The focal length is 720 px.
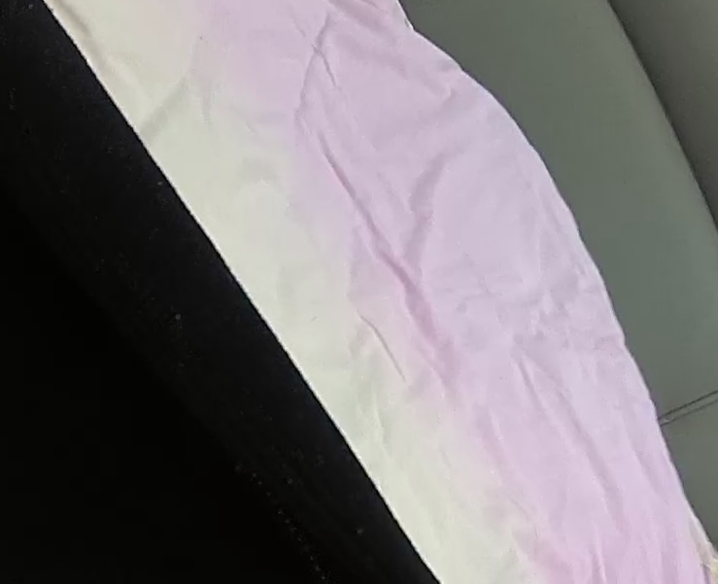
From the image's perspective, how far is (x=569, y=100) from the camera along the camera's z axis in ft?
2.944

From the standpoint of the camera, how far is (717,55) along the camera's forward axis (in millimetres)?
882

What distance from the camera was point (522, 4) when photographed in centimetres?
90.5

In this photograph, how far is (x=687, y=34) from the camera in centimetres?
89.2

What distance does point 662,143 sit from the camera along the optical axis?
0.893 meters

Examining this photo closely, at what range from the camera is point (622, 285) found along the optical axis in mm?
890

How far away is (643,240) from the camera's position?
0.886 m

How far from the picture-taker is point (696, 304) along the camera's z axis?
880 mm

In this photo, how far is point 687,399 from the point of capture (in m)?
0.882
